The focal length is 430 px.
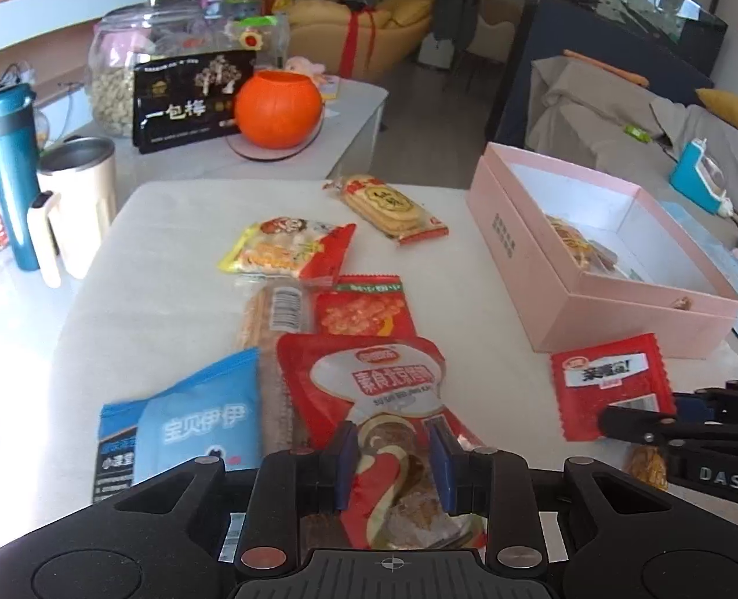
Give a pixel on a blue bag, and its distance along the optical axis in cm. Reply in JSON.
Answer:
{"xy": [187, 415], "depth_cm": 15.5}

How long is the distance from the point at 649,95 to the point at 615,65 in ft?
0.710

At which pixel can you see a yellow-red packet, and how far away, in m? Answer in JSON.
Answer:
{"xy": [288, 247], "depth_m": 0.277}

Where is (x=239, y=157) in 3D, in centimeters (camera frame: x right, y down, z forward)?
(-21.3, -23.5, 66.7)

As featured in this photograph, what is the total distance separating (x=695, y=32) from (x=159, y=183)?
245.0 centimetres

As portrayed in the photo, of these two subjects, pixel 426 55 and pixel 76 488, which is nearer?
pixel 76 488

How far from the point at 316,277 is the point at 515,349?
132 millimetres

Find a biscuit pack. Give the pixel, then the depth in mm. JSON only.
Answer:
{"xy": [390, 206], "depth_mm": 330}

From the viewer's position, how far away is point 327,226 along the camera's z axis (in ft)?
0.999

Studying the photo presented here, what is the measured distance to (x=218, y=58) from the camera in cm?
64.6

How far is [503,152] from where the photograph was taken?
0.372 m

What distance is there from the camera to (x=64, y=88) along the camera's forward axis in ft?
4.700

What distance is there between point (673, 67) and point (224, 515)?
2268 millimetres

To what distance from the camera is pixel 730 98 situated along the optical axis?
1095 millimetres

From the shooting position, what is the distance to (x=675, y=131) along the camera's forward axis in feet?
4.663

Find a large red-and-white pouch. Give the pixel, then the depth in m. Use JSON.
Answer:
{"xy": [384, 409], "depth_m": 0.178}

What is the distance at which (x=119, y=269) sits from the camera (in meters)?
0.261

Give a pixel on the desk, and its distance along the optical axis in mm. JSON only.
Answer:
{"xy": [170, 305], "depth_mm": 245}

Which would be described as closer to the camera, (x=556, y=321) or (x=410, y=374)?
(x=410, y=374)

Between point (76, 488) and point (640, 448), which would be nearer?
point (76, 488)

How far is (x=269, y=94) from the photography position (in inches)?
24.92

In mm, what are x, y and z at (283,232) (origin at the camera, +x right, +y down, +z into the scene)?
(-58, -46, 289)

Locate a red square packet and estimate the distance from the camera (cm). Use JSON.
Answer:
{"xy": [364, 307], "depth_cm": 25.7}
